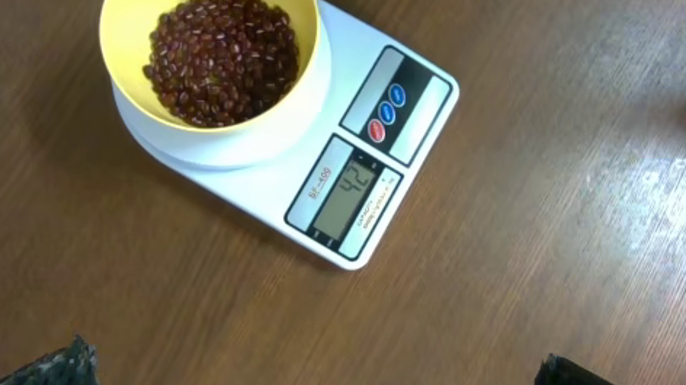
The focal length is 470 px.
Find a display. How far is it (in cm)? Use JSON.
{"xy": [336, 215], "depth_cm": 31.1}
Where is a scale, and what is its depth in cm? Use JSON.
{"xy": [316, 175], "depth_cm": 31.0}
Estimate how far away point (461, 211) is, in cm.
33.2
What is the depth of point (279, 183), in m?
0.308
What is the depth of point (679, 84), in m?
0.348
